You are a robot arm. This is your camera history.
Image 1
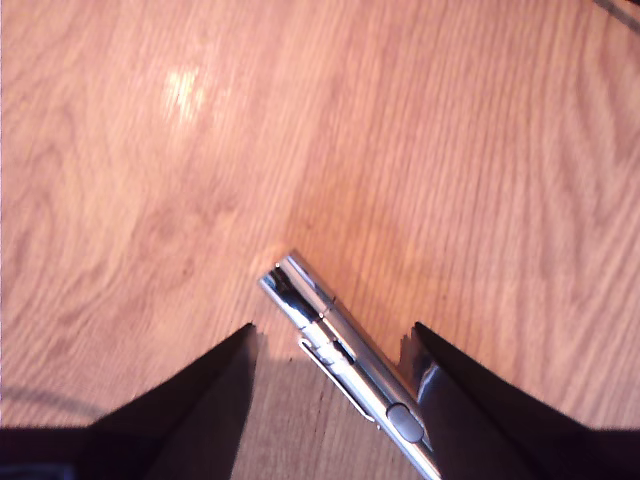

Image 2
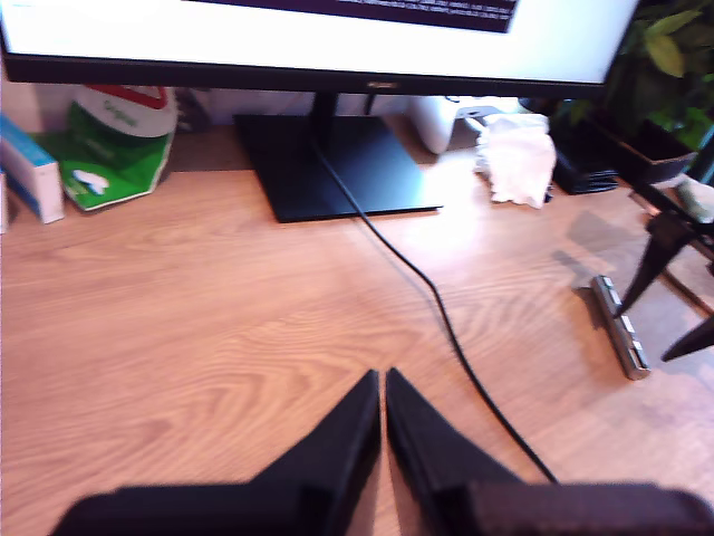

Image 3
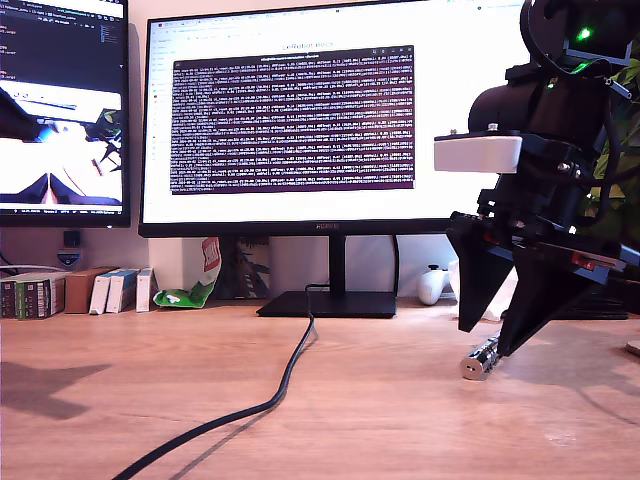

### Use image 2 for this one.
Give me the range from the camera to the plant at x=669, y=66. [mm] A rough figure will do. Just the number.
565

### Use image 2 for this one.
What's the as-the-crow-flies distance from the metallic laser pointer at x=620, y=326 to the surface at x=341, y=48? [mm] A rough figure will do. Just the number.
336

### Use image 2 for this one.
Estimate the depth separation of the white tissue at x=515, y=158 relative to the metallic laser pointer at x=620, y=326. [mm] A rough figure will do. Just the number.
143

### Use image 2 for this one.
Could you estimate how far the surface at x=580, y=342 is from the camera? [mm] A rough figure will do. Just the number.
441

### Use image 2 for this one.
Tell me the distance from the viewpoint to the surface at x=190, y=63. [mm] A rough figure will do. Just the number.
371

